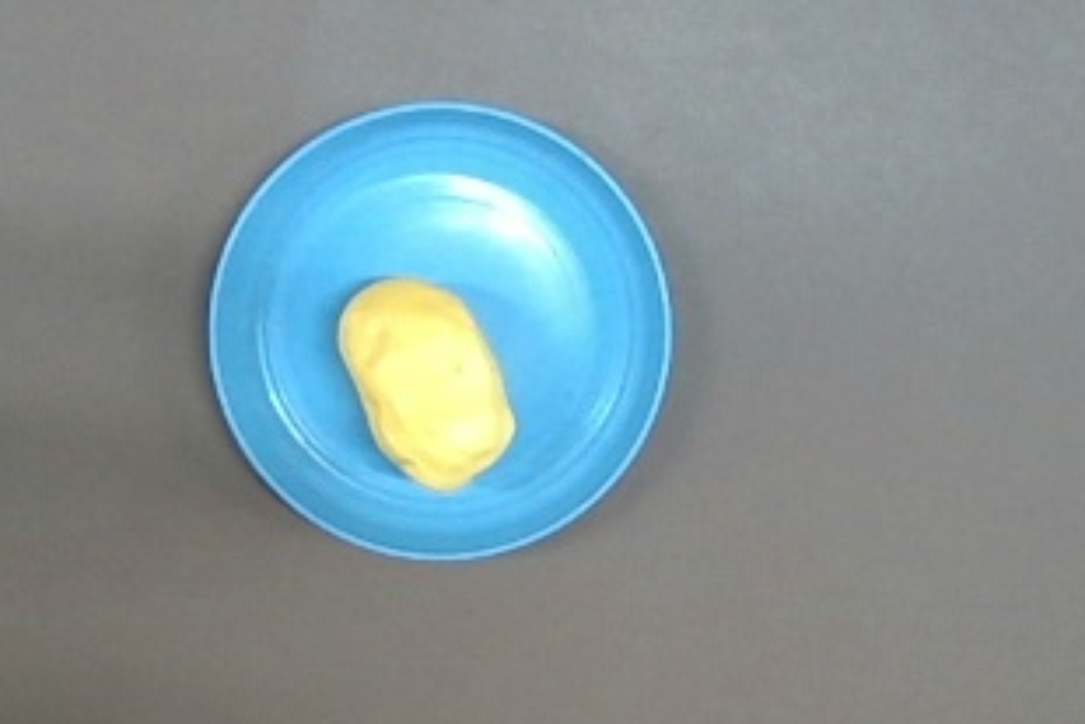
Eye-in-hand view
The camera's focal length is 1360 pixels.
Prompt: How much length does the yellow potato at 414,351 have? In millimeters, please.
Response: Roughly 90 millimeters.

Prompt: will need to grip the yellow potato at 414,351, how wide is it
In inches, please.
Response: Roughly 2.2 inches.

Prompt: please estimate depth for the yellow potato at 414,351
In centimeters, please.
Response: Roughly 55.2 centimeters.

